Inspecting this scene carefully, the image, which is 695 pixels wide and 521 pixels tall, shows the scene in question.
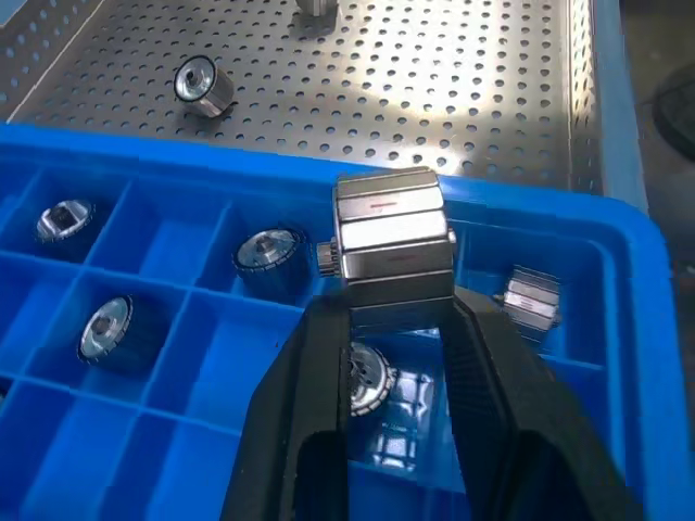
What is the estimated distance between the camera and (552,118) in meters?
0.270

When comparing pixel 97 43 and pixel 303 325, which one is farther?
pixel 97 43

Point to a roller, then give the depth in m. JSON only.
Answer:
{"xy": [392, 244], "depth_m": 0.080}

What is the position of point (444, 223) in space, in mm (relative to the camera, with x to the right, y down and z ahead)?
(18, -8, 82)

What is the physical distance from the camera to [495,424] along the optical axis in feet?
0.208

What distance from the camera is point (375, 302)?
0.090 metres

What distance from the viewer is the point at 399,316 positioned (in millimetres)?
93

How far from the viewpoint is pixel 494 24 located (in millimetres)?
317

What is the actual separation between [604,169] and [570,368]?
10.9cm

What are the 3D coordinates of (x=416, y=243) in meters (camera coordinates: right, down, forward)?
(0.013, -0.004, 0.080)

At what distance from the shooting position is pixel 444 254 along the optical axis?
0.082 metres

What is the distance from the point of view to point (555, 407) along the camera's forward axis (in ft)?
0.203

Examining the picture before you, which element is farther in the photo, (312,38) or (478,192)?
(312,38)

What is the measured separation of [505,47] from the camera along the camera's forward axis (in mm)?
305

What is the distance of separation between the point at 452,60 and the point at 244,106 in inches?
5.95

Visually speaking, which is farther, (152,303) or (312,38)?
(312,38)

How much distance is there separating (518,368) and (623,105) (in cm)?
27.8
